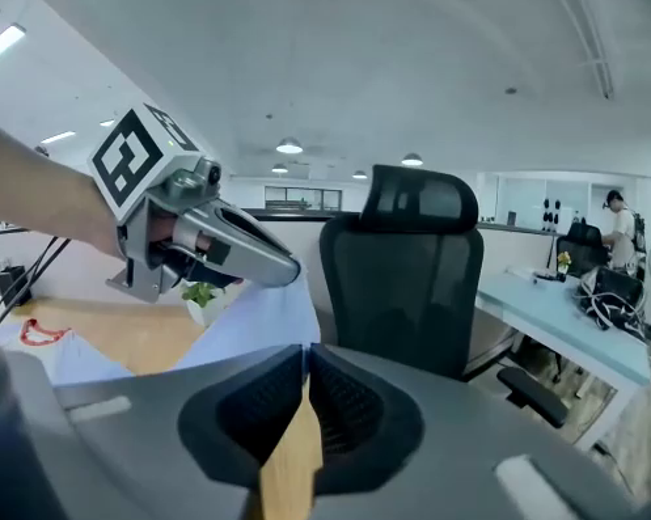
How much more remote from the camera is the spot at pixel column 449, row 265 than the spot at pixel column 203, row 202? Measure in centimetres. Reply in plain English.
Estimated 37.8cm.
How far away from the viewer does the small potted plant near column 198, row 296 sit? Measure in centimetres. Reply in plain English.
It's 37.8cm away.
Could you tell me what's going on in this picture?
In a bright office, a hand holds a metal gripper device with a black-and-white marker cube over a desk with white cloth on it, with office chairs and another person in the background.
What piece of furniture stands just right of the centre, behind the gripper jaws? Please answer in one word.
Chair
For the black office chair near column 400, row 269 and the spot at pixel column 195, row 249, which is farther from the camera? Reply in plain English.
I think the black office chair near column 400, row 269.
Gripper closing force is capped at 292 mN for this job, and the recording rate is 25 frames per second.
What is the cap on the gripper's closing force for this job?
The closing force is capped at 292 mN.
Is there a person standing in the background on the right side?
Yes, there is.
